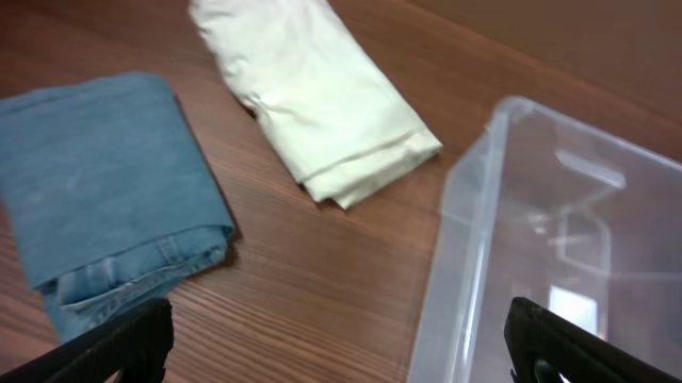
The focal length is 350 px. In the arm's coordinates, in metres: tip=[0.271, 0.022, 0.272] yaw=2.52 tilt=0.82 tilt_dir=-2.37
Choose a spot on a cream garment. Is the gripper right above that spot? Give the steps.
Cream garment: pixel (352, 138)
Where the gripper would land: (286, 316)
Gap right in the image ≈ 0.060 m
Gap up in the image ≈ 0.192 m
Image right, in the arm's axes = (cos(yaw), sin(yaw)) = (cos(2.52), sin(2.52)) = (-0.813, 0.582)
Image up, in the arm's axes = (-sin(yaw), cos(yaw)) = (-0.582, -0.813)
Move = gap right × image right + gap up × image up = 0.060 × (-0.813, 0.582) + 0.192 × (-0.582, -0.813) = (-0.161, -0.121) m
New position = tip + move = (0.271, 0.022) + (-0.161, -0.121) = (0.110, -0.099) m
Distance to move = √((-0.161)² + (-0.121)²) = 0.201 m
Lined up (within 0.02 m)? 0.201 ≥ 0.02, so no
